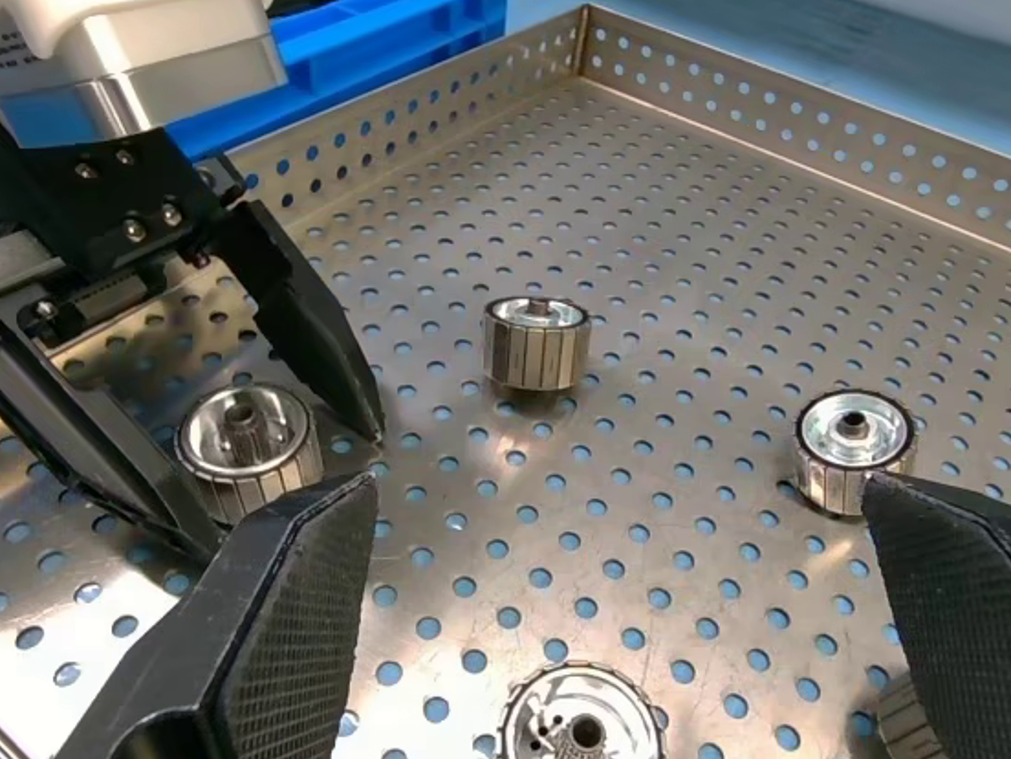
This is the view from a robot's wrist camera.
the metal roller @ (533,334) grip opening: 1.3in
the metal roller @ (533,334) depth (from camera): 9.0in
